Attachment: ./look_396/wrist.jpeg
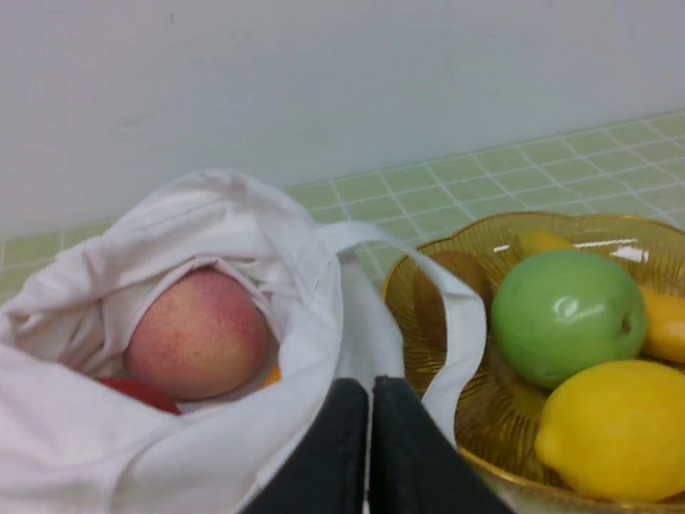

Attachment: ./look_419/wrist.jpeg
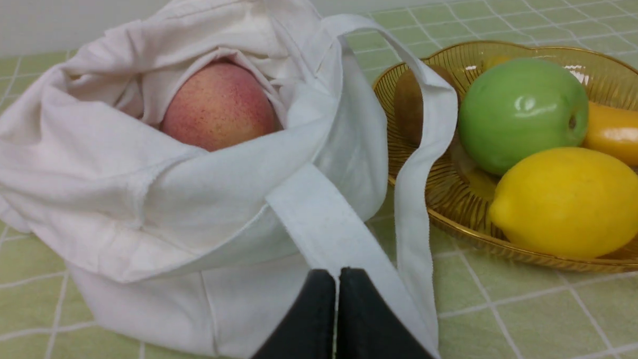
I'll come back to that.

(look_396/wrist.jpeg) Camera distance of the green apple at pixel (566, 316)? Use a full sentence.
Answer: The distance from the camera to the green apple at pixel (566, 316) is 32.6 centimetres.
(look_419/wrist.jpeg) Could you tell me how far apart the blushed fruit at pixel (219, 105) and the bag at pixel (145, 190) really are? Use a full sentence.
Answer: The direct distance between the blushed fruit at pixel (219, 105) and the bag at pixel (145, 190) works out to 14.1 centimetres.
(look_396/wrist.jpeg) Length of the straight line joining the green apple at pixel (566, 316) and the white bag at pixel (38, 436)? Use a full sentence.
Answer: Measured point to point, the green apple at pixel (566, 316) and the white bag at pixel (38, 436) are 24.3 centimetres apart.
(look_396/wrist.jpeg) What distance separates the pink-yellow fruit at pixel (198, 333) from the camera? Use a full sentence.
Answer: In camera coordinates, the pink-yellow fruit at pixel (198, 333) has a depth of 34.2 centimetres.
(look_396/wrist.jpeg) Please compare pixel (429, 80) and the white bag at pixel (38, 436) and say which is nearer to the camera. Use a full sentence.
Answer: Comparing pixel (429, 80) and the white bag at pixel (38, 436), the smaller distance from the camera belongs to the white bag at pixel (38, 436).
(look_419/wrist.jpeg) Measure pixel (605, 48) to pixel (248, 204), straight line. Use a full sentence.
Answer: Pixel (248, 204) lies at a distance from pixel (605, 48) of about 45.5 centimetres.
